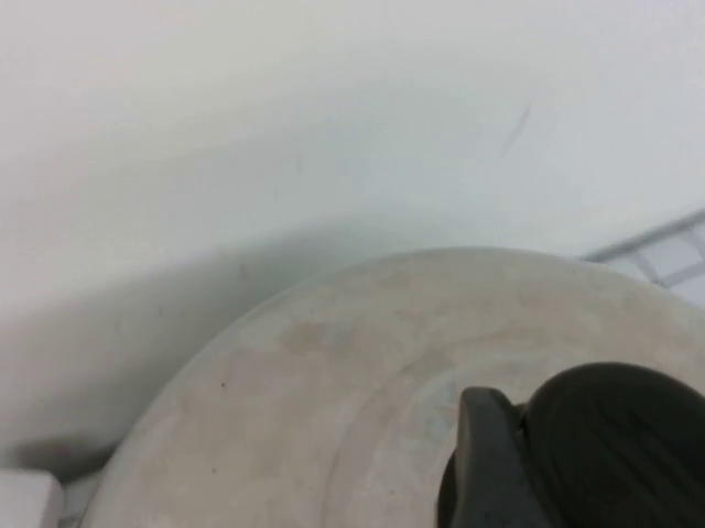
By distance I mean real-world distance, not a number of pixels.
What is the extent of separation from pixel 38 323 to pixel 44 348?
0.81 inches

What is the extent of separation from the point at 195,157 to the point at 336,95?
6.1cm

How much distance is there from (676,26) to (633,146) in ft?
0.285

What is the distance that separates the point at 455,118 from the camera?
308mm

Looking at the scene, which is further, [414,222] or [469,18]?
[414,222]

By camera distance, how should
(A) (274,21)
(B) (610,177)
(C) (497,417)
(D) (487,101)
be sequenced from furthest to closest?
(B) (610,177)
(D) (487,101)
(A) (274,21)
(C) (497,417)

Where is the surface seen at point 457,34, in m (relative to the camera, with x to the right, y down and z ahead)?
(0.044, -0.095, 0.267)

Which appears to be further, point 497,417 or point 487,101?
point 487,101

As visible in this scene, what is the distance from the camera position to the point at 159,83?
0.226 metres

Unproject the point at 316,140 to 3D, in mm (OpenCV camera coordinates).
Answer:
(-13, -56, 280)

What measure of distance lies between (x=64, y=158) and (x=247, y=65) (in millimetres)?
72

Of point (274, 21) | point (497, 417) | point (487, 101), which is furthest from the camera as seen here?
point (487, 101)

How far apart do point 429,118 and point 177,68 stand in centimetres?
12.0

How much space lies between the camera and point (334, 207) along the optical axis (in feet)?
1.054

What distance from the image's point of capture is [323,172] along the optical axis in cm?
29.8

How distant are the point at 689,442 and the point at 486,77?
8.63 inches

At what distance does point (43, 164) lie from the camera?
0.767ft

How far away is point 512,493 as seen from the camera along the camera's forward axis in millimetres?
79

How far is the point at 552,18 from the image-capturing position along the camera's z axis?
0.284 metres

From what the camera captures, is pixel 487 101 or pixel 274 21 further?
pixel 487 101

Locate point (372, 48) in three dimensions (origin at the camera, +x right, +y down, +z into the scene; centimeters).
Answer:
(0.9, -8.5, 25.4)

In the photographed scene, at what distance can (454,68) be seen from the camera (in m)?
0.282

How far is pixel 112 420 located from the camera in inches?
15.16
